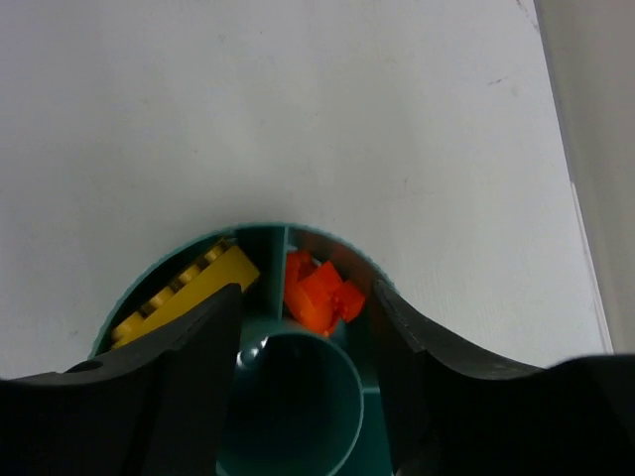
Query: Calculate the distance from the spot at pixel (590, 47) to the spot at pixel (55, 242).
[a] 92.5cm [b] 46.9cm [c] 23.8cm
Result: b
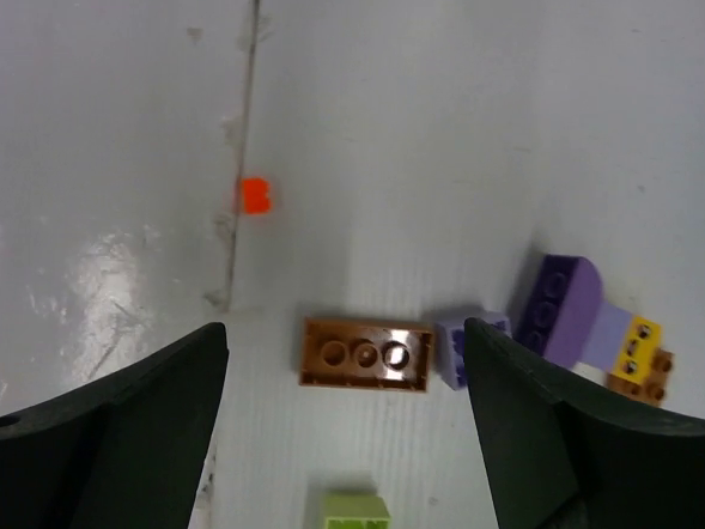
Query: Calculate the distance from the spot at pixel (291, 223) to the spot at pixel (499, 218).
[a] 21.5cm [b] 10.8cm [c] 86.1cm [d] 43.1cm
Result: b
